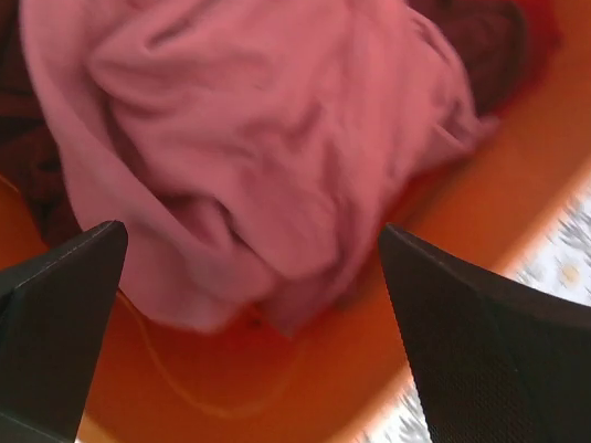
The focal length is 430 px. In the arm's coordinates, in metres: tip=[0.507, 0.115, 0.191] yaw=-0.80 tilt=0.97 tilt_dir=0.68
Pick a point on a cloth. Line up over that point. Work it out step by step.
Cloth: pixel (243, 86)
Where the gripper would land: (242, 232)
Gap right in the image: about 0.000 m
Gap up in the image: about 0.057 m
Image right, in the arm's axes = (cos(yaw), sin(yaw)) = (cos(-0.80), sin(-0.80)) = (0.697, -0.717)
Image up, in the arm's axes = (-sin(yaw), cos(yaw)) = (0.717, 0.697)
Move = gap right * image right + gap up * image up = 0.000 * (0.697, -0.717) + 0.057 * (0.717, 0.697) = (0.041, 0.040) m
New position = tip + move = (0.507, 0.115) + (0.041, 0.040) = (0.548, 0.155) m
Length of the move = sqrt(0.041^2 + 0.040^2) = 0.057 m
Lined up to begin with (within 0.02 m)? 0.057 >= 0.02, so no
